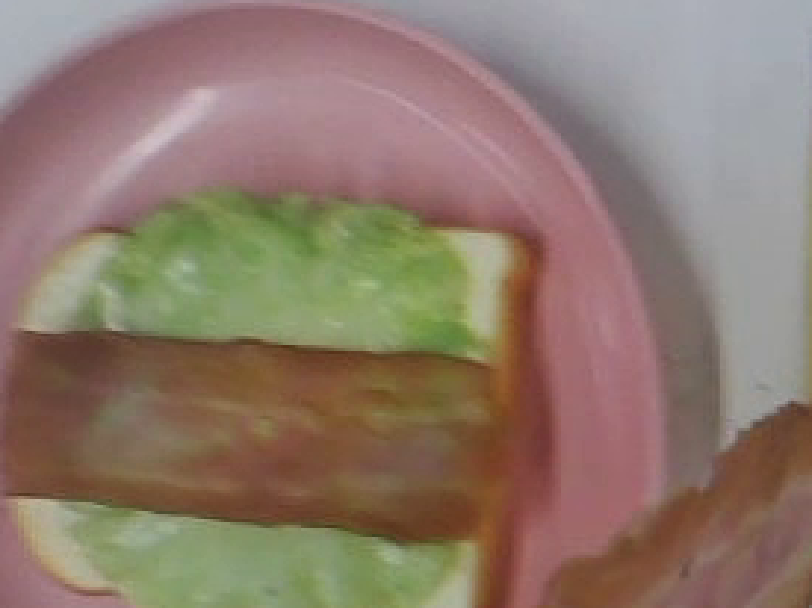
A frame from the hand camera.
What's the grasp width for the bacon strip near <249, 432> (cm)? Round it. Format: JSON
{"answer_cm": 4}
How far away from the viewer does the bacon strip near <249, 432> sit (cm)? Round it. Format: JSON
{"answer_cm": 35}
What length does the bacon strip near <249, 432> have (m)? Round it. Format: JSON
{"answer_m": 0.12}
